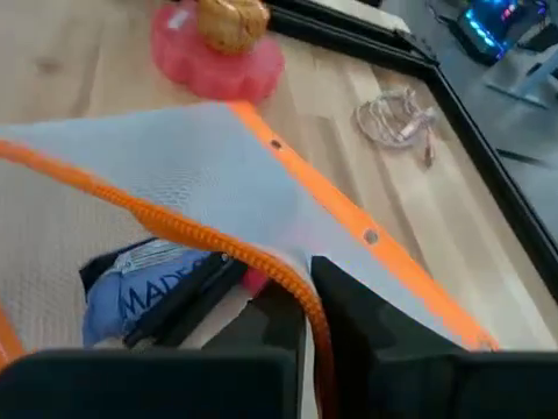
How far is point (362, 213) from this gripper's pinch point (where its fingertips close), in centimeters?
21.0

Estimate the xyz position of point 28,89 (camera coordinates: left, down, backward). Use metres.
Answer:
(0.171, -0.082, -0.251)

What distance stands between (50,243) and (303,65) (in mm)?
322

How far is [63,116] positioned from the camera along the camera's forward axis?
24.9 centimetres

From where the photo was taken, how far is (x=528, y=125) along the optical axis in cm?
281.7

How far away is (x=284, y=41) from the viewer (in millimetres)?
437

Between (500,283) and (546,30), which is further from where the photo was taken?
(546,30)

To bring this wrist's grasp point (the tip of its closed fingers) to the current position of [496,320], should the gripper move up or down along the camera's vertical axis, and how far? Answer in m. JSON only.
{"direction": "down", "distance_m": 0.071}

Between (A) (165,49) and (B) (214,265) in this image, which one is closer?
(B) (214,265)

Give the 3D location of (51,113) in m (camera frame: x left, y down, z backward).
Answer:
(0.152, -0.064, -0.247)

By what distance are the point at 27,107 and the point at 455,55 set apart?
11.498 feet

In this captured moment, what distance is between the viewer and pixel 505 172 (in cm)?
42.1

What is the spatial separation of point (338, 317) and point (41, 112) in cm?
25.5

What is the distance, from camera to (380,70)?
493mm

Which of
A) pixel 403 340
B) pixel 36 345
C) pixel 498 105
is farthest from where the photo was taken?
pixel 498 105

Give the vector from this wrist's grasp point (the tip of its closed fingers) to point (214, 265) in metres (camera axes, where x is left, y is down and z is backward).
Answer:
(0.044, 0.013, -0.095)

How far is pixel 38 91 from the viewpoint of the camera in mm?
254

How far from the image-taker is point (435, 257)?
31.8 centimetres

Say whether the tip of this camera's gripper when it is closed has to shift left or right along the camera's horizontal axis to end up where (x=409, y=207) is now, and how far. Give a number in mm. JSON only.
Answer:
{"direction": "right", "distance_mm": 111}

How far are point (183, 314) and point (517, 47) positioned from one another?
12.833 ft

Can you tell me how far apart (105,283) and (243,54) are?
0.228 meters

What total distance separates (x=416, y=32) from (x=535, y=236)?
317.3 cm

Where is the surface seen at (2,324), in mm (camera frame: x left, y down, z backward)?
(126, 52, -169)

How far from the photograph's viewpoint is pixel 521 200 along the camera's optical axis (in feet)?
1.303

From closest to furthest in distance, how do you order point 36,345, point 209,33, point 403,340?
point 403,340 → point 36,345 → point 209,33

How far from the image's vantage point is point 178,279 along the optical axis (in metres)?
0.192

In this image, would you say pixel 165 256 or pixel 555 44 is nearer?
pixel 165 256
